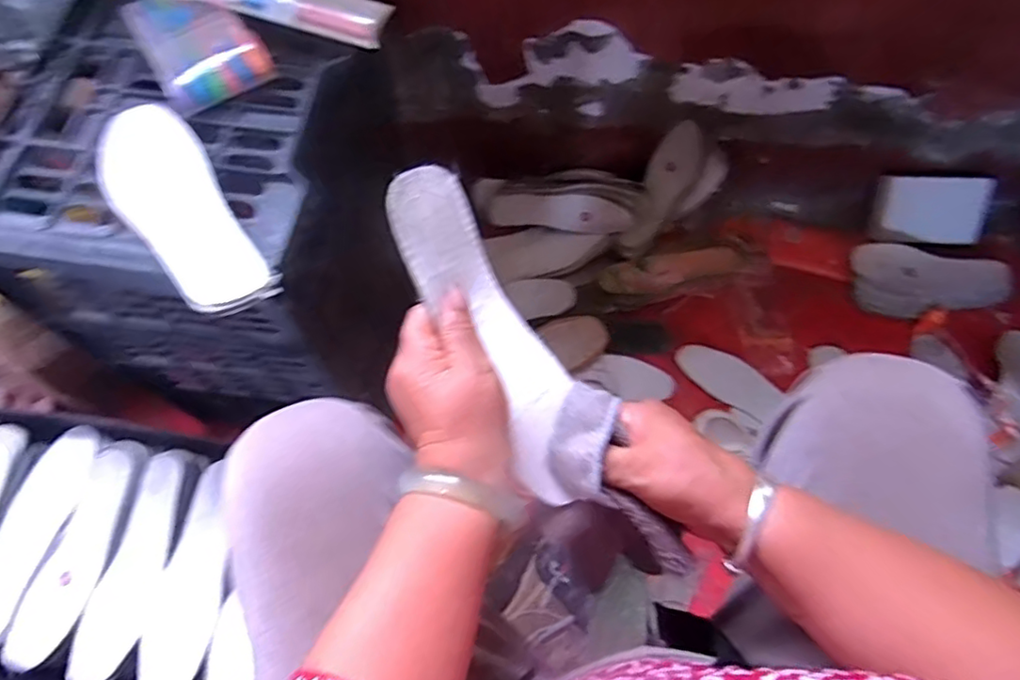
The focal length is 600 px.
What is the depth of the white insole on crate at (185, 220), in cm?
45.2
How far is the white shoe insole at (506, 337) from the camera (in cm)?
36.8
